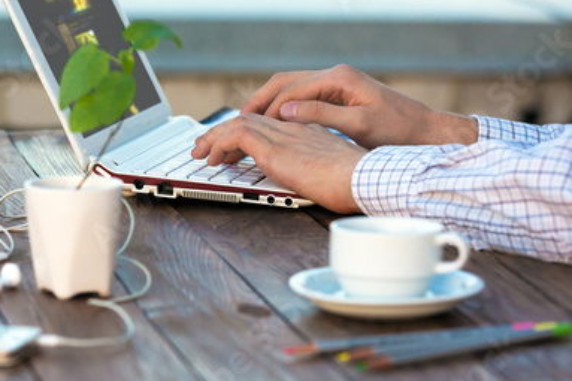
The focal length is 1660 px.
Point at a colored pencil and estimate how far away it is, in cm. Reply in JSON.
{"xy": [393, 339], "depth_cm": 110.3}
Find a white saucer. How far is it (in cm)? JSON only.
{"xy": [384, 308], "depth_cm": 113.2}
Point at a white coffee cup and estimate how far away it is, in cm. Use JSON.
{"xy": [392, 254], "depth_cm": 113.6}
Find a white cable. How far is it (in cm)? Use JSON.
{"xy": [9, 248], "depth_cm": 130.4}
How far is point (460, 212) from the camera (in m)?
1.360
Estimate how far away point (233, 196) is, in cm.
148.2
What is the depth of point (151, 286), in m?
1.225
